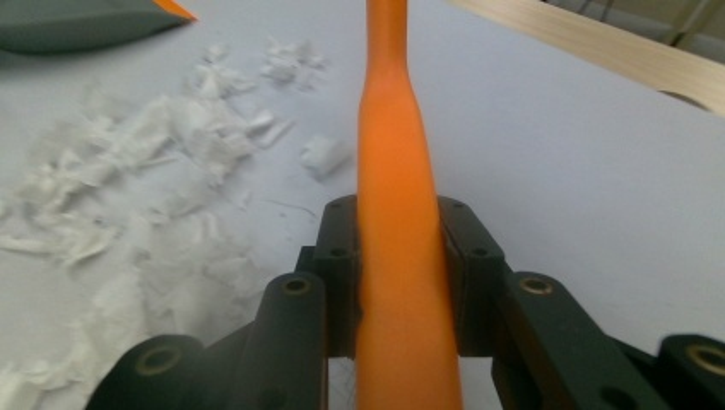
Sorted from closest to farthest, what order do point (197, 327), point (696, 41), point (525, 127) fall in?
point (197, 327)
point (525, 127)
point (696, 41)

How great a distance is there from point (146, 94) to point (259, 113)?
3.20 inches

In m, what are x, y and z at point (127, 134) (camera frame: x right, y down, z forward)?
(-0.132, -0.039, 0.208)

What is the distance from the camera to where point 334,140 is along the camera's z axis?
0.698 feet

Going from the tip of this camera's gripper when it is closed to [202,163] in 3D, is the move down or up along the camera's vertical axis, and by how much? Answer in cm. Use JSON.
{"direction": "up", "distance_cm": 2.9}

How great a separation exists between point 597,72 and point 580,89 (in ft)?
0.087

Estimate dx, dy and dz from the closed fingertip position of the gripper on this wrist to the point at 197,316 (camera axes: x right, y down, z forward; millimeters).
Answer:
(-76, 40, 39)

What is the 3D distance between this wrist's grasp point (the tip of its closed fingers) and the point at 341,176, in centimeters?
8.9

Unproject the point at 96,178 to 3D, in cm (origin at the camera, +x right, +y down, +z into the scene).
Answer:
(-13.8, -1.3, 19.2)

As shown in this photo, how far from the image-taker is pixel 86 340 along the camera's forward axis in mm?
147

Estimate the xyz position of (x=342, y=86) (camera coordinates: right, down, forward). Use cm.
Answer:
(-1.2, -7.7, 24.3)

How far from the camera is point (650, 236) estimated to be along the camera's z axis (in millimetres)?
172

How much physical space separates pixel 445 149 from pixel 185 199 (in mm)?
141

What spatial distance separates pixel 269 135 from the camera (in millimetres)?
216

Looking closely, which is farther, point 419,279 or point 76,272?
point 76,272

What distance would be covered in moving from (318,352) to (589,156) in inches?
8.08

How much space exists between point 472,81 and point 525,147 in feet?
0.211

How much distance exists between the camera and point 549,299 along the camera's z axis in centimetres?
6.4

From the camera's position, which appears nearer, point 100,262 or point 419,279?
point 419,279

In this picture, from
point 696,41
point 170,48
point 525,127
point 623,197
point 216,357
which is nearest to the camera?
point 216,357

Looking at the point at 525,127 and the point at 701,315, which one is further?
the point at 525,127

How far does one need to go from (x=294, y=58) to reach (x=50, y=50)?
0.177m

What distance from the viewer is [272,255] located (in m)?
0.168

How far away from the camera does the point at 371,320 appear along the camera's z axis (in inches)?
3.03

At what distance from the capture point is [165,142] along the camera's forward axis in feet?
0.683

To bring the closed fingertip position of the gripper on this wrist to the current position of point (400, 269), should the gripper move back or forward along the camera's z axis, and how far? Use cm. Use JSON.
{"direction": "back", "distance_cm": 3.2}

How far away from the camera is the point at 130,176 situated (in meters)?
0.196
